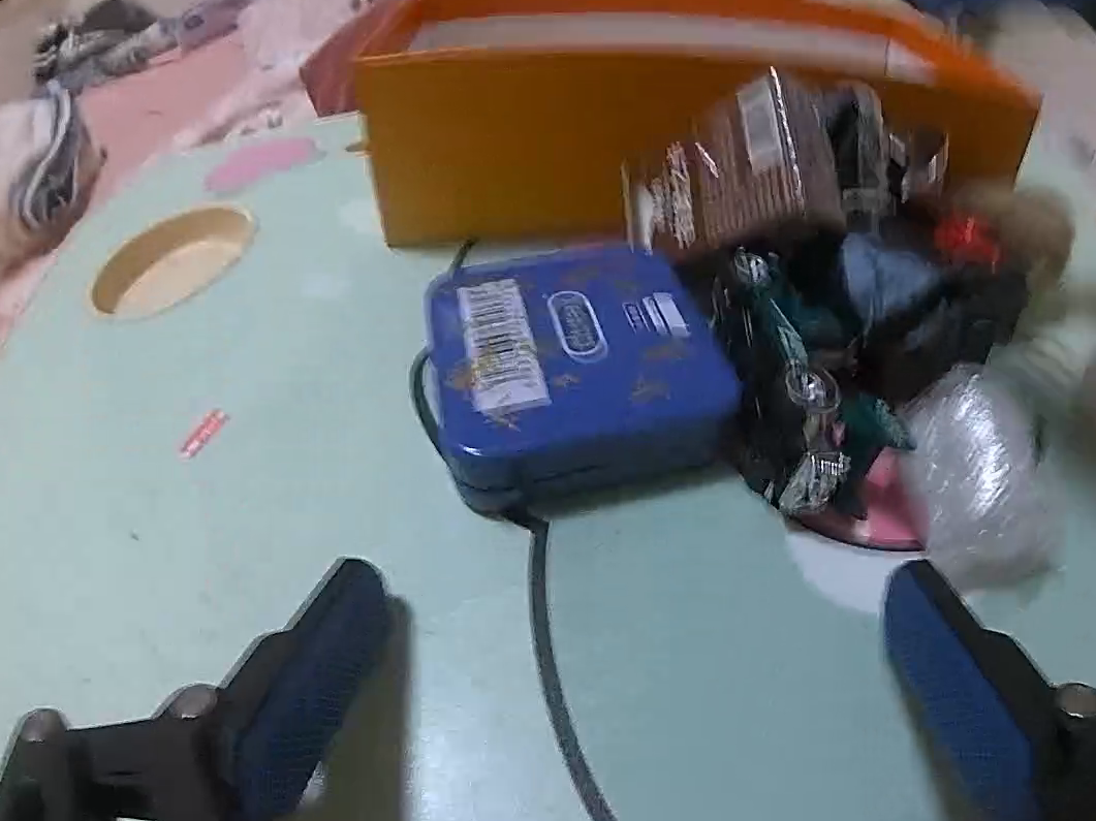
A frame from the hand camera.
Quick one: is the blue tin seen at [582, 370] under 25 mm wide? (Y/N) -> N
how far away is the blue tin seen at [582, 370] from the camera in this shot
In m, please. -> Approx. 0.133 m
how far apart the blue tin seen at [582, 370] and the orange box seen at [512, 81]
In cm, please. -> Approx. 9.1 cm
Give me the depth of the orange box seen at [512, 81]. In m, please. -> Approx. 0.162 m
